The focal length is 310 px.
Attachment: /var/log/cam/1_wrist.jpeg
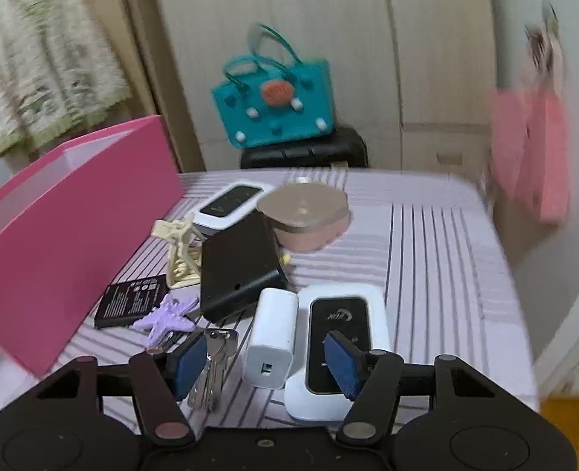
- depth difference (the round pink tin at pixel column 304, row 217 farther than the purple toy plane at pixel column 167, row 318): 6.1 centimetres
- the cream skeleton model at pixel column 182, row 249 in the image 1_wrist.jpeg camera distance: 25.2 centimetres
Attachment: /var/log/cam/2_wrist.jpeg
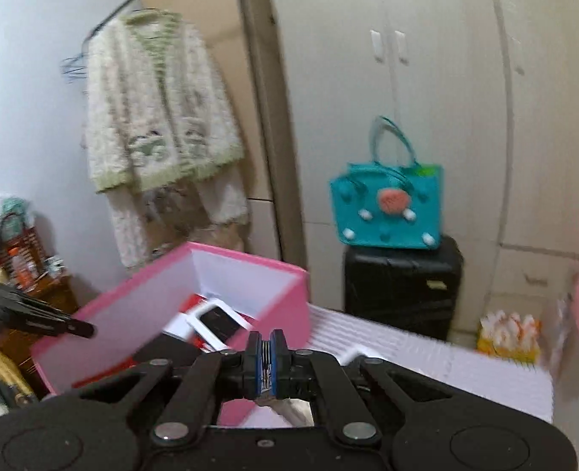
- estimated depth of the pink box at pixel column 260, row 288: 42.6 centimetres
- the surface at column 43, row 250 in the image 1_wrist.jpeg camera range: 19.4 centimetres
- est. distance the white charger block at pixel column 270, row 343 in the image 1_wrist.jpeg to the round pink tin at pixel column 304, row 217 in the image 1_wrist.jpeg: 13.4 centimetres
